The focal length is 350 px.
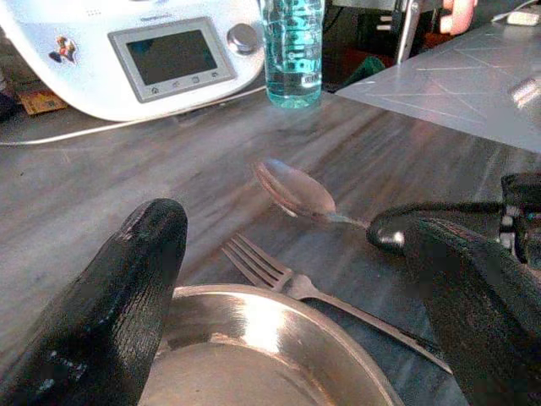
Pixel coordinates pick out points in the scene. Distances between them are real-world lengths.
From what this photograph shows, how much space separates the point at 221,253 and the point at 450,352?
17.3 centimetres

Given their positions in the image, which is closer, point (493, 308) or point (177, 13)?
point (493, 308)

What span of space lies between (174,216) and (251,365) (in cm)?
9.7

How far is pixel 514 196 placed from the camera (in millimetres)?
160

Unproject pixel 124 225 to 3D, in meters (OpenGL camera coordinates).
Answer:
(-0.036, -0.006, -0.083)

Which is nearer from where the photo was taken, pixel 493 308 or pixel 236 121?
pixel 493 308

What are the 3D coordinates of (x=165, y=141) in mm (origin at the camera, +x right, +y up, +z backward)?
(-117, 66, -374)

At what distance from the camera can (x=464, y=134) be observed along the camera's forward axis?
357 millimetres

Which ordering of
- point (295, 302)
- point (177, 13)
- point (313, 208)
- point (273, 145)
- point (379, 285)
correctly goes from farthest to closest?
1. point (177, 13)
2. point (273, 145)
3. point (313, 208)
4. point (379, 285)
5. point (295, 302)

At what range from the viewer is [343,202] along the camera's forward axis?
273mm

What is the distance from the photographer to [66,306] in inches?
2.37

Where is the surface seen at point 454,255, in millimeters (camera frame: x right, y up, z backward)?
(42, -12, -78)

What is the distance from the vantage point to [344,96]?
465 mm

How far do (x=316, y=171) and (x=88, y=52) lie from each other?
0.892 feet

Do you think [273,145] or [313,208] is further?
[273,145]

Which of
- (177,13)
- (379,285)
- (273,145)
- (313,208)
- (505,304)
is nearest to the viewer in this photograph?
(505,304)

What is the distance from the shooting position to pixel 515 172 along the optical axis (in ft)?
0.972

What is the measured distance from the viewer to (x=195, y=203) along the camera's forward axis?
282mm

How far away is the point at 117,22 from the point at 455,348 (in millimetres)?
438

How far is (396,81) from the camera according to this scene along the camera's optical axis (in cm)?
49.8

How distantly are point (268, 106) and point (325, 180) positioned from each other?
0.181m

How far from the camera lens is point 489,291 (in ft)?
0.217

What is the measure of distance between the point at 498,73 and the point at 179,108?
0.461 metres
